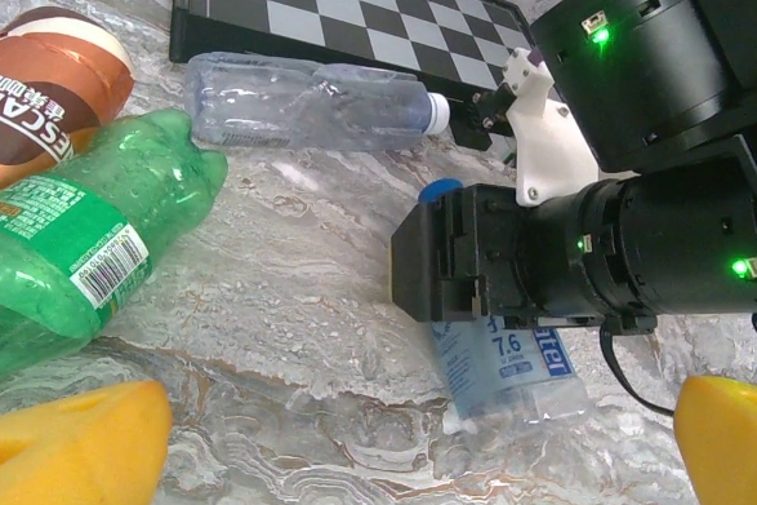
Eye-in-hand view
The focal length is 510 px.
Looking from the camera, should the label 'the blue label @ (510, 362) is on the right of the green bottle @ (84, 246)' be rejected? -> no
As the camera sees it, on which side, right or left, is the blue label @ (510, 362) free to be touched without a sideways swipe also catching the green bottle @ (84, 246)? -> right
